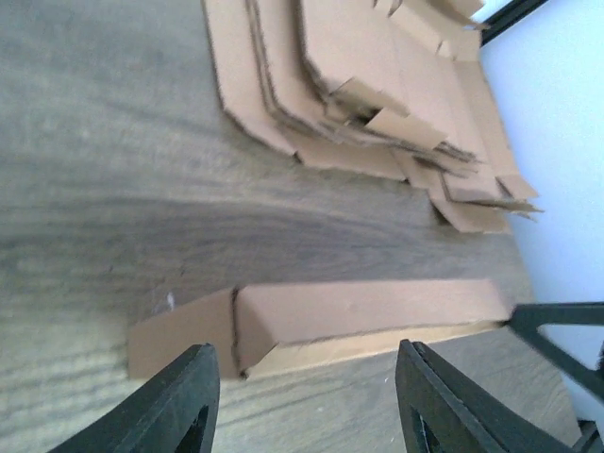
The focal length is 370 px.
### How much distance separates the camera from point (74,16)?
About 26.7 cm.

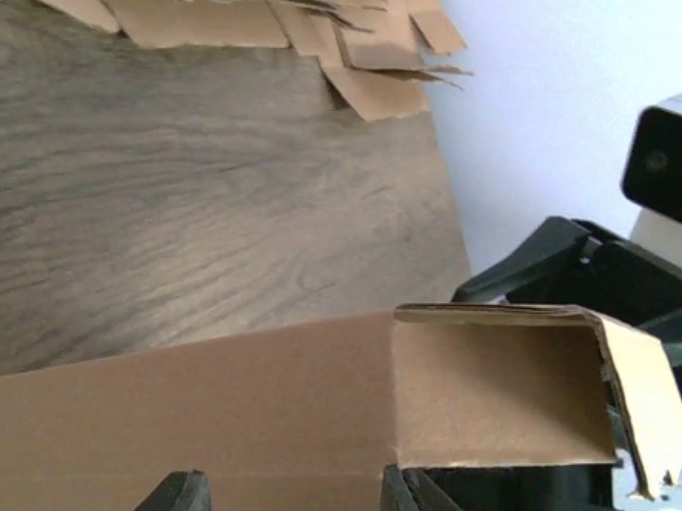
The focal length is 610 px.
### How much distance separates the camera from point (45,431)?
About 16.1 cm.

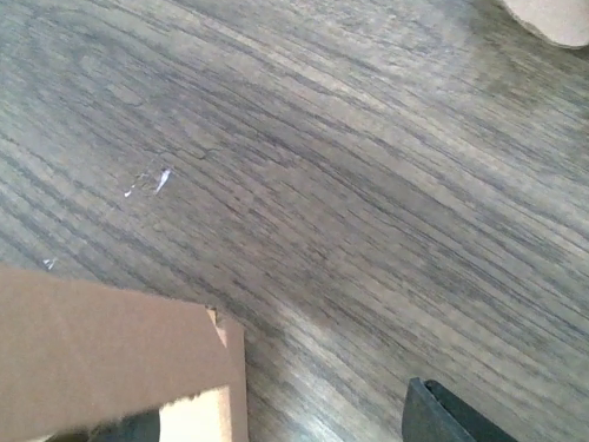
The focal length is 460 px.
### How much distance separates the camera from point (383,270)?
About 17.7 cm.

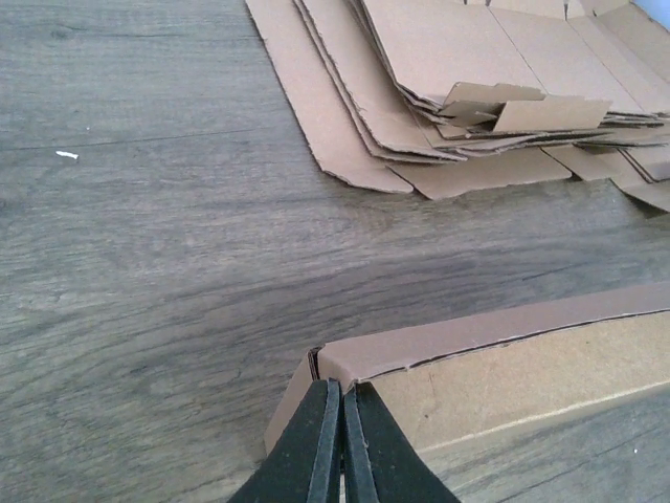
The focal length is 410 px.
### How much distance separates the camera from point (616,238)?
About 36.8 cm.

